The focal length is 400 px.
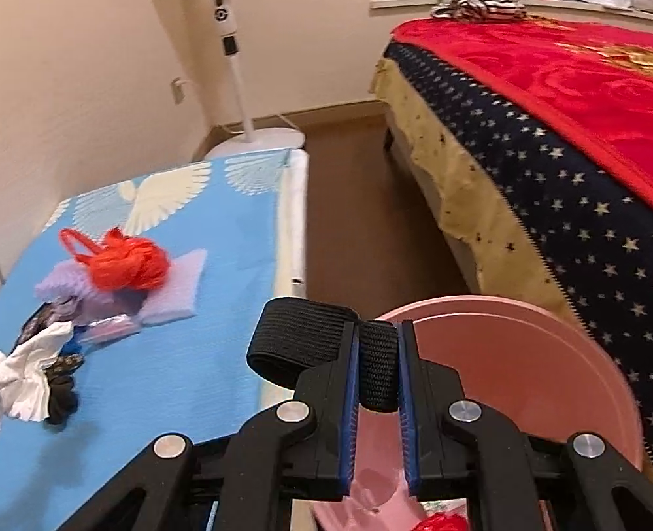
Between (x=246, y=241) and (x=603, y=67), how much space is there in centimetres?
52.5

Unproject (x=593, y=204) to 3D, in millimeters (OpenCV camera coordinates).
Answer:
(202, -44, 254)

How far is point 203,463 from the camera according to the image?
73mm

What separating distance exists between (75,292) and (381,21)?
5.015ft

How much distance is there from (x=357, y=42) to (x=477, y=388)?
4.849 feet

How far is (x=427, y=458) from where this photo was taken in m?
0.07

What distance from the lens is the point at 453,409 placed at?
0.250ft

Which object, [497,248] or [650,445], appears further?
[497,248]

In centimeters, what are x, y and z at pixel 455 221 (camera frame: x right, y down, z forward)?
(18.9, -6.4, 56.8)

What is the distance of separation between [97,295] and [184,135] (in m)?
1.16

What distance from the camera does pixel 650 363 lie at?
204 millimetres

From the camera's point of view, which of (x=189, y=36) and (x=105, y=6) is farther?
(x=189, y=36)

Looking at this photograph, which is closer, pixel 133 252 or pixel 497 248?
pixel 133 252

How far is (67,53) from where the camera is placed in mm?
638

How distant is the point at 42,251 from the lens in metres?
0.52

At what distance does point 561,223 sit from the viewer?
11.82 inches

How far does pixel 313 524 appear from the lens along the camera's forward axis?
0.21m

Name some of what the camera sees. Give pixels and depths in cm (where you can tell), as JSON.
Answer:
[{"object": "black elastic band", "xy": [306, 342]}, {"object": "pink bin", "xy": [515, 333], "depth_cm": 32.7}]
